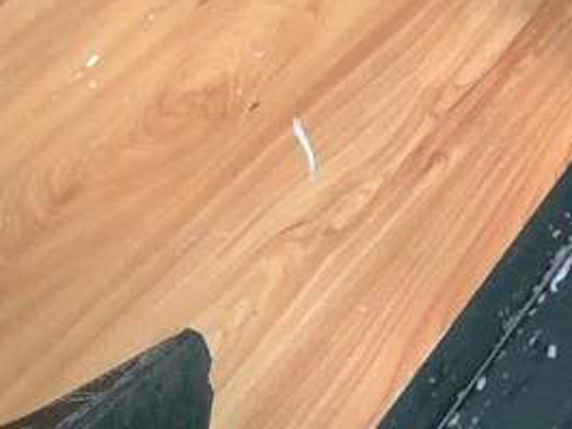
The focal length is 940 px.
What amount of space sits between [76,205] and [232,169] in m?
0.071

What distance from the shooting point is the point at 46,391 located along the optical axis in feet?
1.324

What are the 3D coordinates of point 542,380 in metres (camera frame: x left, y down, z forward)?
(-0.126, 0.082, 0.444)

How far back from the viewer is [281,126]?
476mm

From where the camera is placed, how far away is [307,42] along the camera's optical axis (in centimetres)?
49.9

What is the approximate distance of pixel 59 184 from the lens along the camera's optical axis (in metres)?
0.441

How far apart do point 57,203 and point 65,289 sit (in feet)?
0.132

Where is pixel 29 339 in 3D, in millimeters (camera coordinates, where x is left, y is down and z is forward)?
(102, 52, 411)

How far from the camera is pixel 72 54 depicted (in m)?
0.469

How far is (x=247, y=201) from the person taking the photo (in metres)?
0.454

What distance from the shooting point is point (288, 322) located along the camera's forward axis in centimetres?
43.4

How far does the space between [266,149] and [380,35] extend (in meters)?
0.099

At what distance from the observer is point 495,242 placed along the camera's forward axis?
472mm

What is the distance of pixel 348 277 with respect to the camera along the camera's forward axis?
1.472ft

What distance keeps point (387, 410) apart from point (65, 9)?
245 millimetres

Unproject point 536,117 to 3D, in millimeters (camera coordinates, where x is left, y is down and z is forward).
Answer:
(-140, -55, 509)
